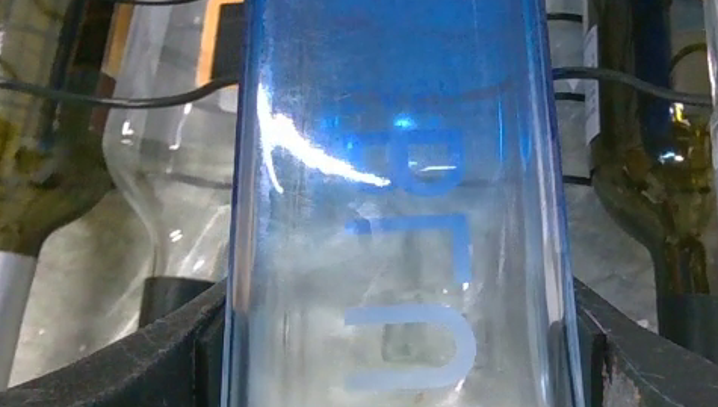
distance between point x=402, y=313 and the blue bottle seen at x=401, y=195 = 0.02 metres.
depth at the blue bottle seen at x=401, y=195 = 0.12 metres.
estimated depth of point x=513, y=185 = 0.11 metres.
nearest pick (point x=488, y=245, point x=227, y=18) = Point x=488, y=245.
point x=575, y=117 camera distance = 0.30 metres.
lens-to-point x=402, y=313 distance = 0.11 metres.
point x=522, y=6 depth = 0.12 metres.
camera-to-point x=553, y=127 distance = 0.12 metres.
